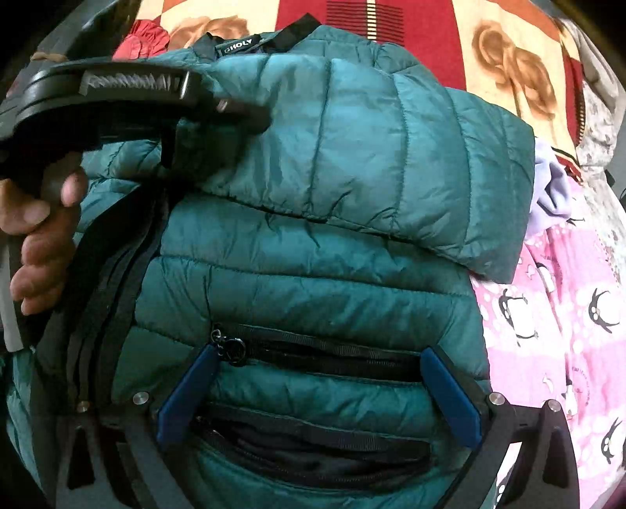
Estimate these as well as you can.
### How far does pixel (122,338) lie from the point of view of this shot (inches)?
Its depth is about 3.5in.

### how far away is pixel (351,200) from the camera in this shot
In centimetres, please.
Looks like 11.9cm.

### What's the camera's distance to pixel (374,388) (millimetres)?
Close to 94mm.

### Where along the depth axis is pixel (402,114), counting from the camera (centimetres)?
It's roughly 10.5cm from the lens.

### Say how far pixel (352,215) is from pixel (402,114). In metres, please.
That's roughly 0.067m.

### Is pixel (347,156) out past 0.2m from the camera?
Nope

